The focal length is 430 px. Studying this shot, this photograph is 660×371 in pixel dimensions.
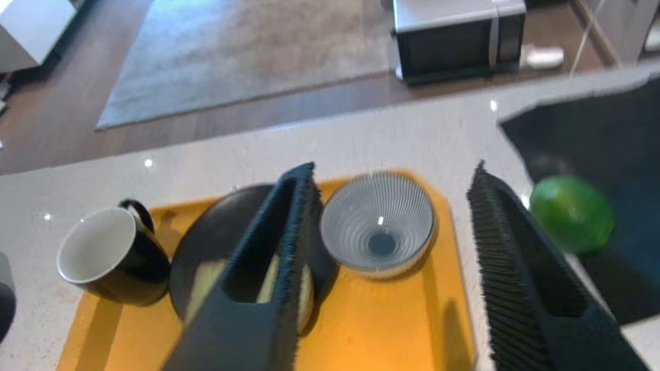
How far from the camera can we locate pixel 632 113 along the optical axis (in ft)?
1.644

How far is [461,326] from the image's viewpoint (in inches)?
14.82

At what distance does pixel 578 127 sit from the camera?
0.509 meters

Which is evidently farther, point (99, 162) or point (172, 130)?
point (172, 130)

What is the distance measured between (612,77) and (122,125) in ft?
6.906

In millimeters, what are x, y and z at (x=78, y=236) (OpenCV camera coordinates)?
(-270, 56, 474)

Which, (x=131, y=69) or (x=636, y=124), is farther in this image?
(x=131, y=69)

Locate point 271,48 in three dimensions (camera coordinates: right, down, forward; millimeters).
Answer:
(-294, -690, 2223)

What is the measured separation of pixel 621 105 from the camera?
51.3 centimetres

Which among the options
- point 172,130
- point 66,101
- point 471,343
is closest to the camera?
point 471,343

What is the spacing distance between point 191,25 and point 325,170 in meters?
2.345

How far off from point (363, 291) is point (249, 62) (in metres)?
1.937

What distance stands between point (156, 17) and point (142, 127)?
1028mm

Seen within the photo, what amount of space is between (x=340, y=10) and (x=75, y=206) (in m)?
1.939

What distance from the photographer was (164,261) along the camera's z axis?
0.500 meters

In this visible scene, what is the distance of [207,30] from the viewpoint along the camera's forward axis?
2497 millimetres

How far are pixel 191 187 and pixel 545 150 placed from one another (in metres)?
0.461

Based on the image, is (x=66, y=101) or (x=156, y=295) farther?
(x=66, y=101)

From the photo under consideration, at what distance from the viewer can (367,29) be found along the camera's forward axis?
83.82 inches

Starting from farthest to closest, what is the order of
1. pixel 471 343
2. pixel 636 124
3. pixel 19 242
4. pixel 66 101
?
pixel 66 101 → pixel 19 242 → pixel 636 124 → pixel 471 343

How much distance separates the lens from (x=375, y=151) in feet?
1.850

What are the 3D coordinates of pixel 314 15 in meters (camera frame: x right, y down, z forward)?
(-0.078, -0.896, 2.312)

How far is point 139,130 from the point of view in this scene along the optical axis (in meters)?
2.082
